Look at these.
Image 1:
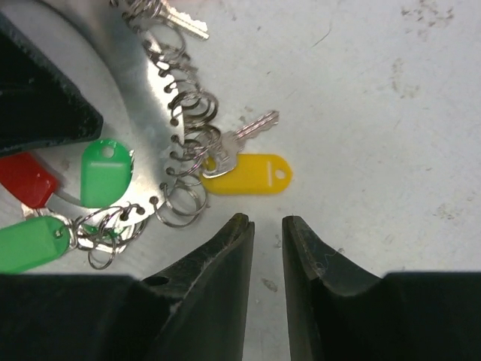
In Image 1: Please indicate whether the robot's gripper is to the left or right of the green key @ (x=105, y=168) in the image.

Right.

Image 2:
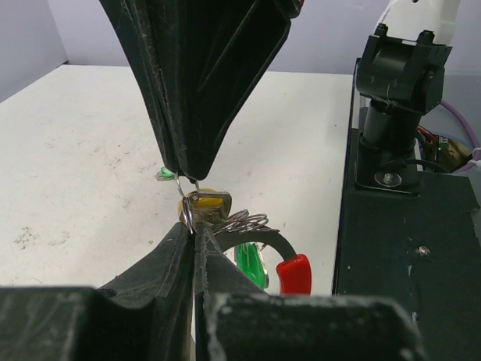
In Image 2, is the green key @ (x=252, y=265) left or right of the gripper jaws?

Right.

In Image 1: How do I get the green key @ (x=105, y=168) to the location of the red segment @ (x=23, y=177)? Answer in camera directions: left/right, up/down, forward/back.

Left: 3 centimetres, then down: 0 centimetres, then back: 1 centimetre.

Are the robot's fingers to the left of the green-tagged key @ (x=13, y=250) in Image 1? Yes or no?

No.

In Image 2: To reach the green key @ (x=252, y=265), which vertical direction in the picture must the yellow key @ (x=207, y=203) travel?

Down.

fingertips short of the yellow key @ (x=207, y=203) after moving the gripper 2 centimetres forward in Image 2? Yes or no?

No.

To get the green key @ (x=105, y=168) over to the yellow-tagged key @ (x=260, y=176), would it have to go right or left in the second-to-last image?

Right.

